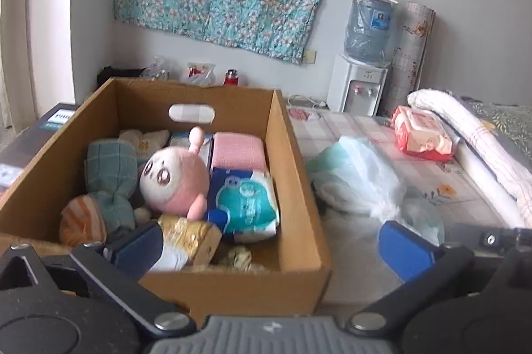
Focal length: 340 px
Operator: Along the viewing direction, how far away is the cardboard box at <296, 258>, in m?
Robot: around 0.313 m
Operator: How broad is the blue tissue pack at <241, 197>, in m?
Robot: around 0.086 m
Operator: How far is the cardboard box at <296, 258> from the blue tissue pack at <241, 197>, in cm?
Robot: around 12.9 cm
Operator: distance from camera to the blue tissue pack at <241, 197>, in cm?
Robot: around 41.7 cm
